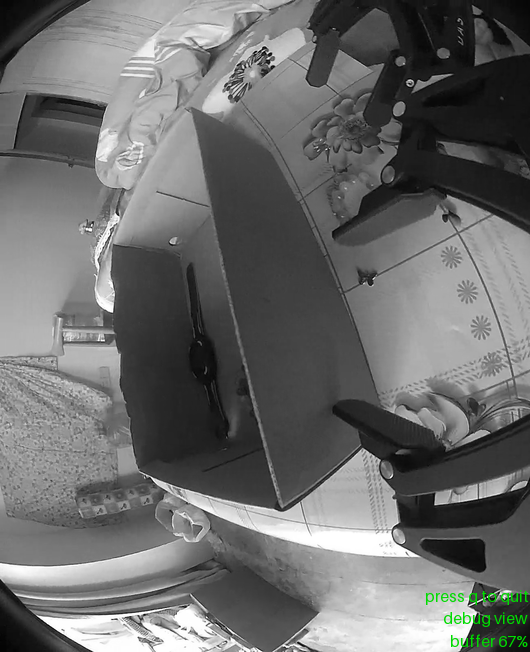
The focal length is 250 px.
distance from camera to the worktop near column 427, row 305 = 14.5 cm
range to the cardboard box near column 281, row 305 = 12.1 cm
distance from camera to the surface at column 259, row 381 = 9.3 cm
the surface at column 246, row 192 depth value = 14.3 cm
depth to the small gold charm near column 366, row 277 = 17.6 cm
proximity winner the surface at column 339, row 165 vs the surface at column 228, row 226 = The surface at column 228, row 226
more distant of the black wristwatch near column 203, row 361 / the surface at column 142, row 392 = The black wristwatch near column 203, row 361
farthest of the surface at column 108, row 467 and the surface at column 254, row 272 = The surface at column 108, row 467
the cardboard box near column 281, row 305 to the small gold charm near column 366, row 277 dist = 8.9 cm
